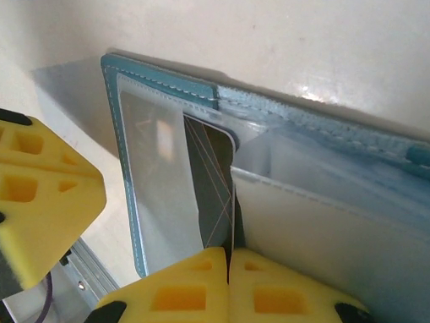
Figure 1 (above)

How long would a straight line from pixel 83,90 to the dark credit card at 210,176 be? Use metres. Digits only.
0.084
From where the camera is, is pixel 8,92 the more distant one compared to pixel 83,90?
yes
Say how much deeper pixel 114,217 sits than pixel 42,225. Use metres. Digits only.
0.082
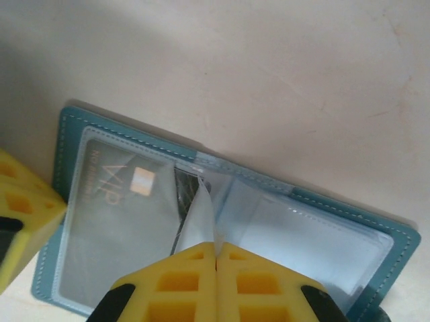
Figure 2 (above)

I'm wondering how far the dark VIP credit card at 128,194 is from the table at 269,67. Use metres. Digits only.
0.081
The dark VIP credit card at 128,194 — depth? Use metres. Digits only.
0.119
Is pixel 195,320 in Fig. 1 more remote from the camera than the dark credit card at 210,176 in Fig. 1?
no
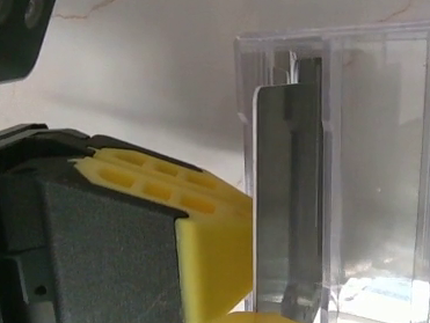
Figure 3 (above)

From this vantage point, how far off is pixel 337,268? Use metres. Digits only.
0.180
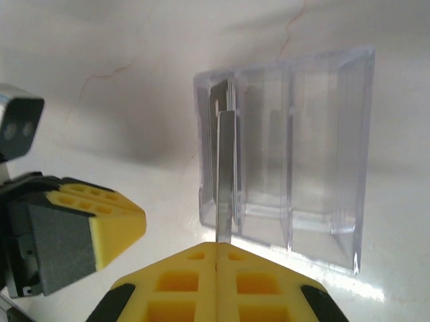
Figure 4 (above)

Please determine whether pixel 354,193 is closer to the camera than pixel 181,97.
yes
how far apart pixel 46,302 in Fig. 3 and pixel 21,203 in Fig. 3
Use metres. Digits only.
0.030
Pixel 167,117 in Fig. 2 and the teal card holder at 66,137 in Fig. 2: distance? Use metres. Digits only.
0.047
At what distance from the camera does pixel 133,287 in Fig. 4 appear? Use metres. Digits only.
0.062
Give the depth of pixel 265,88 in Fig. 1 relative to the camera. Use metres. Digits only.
0.071
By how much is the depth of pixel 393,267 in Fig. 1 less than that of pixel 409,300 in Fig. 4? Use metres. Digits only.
0.109
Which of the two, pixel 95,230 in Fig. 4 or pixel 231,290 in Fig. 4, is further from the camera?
pixel 95,230 in Fig. 4
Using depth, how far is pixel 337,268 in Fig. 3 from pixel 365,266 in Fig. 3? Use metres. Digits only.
0.012
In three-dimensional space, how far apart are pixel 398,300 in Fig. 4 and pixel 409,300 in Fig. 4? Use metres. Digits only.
0.006
